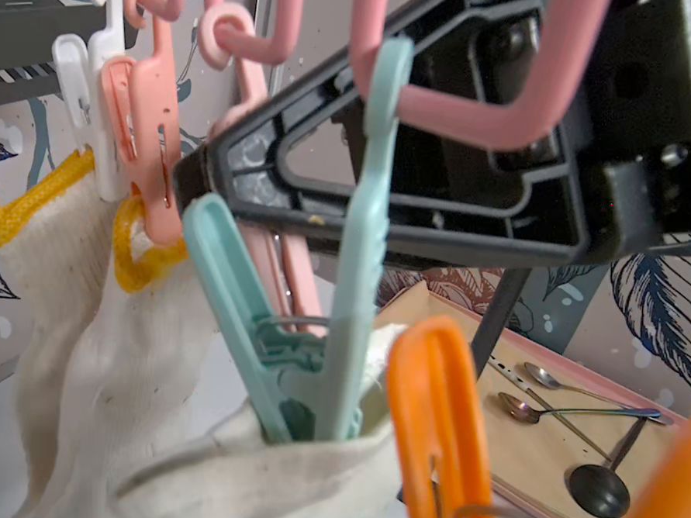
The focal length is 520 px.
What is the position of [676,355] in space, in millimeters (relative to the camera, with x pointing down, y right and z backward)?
(108, 373, -751)

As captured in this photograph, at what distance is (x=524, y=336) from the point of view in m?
0.813

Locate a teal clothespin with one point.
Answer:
(298, 329)

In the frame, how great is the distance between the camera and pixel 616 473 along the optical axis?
2.107 ft

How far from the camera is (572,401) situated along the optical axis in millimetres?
727

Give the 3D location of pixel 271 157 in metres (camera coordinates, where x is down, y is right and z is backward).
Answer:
(-0.020, -0.016, -0.108)

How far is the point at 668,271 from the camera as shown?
0.723m

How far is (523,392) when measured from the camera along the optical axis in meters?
0.711

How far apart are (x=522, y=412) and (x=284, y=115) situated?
2.091 ft

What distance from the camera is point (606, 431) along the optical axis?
2.290 feet

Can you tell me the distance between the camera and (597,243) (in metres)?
0.128

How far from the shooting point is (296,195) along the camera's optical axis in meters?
0.110

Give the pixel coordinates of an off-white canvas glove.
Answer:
[271,504]
